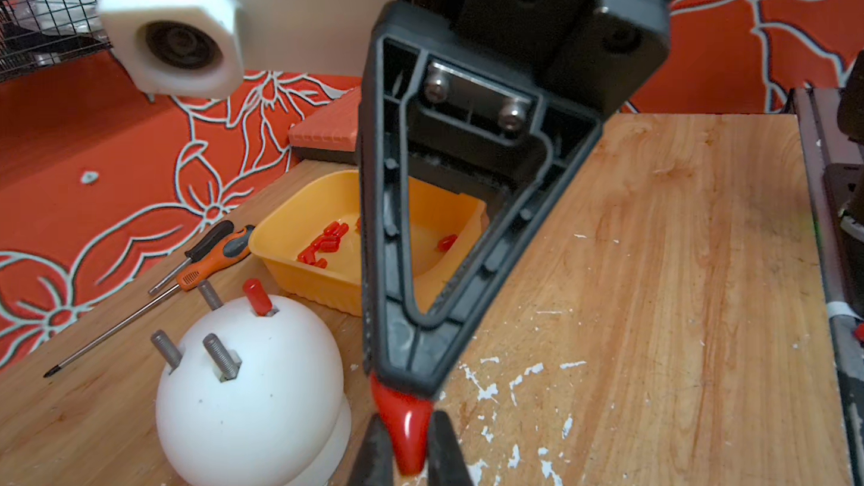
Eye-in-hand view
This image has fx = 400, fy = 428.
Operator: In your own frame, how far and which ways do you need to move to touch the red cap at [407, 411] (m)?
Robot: Left: 0.000 metres / up: 0.010 metres / back: 0.002 metres.
